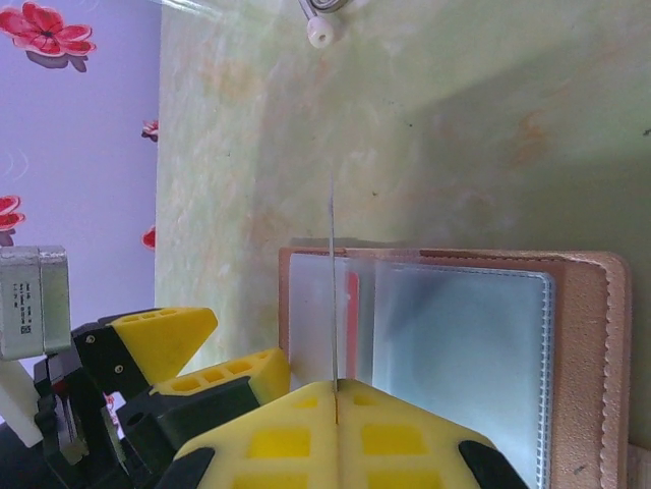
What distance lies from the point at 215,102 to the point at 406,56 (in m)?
0.24

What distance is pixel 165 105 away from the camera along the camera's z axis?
528 millimetres

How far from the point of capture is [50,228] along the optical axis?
0.56 metres

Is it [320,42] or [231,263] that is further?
[231,263]

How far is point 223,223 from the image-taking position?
0.32 metres

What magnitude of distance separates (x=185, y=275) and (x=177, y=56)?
26.9 cm

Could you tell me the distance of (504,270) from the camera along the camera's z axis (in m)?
0.11

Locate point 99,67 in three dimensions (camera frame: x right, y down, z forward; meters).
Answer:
(-0.351, -0.271, 0.600)

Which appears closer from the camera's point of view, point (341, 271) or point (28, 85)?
point (341, 271)

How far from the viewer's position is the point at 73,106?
58.2 centimetres

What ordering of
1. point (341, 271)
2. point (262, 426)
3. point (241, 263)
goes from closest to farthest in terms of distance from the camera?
1. point (262, 426)
2. point (341, 271)
3. point (241, 263)

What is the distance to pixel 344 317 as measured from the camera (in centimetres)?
16.2

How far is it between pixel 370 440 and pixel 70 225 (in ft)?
2.11

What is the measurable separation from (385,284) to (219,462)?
0.09m

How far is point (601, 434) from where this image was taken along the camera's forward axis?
0.09 meters

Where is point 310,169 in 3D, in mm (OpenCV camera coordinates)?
(-9, -39, 204)

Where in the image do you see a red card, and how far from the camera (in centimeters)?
(351, 316), 15.9 centimeters

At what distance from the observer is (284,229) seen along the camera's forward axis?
0.23 meters
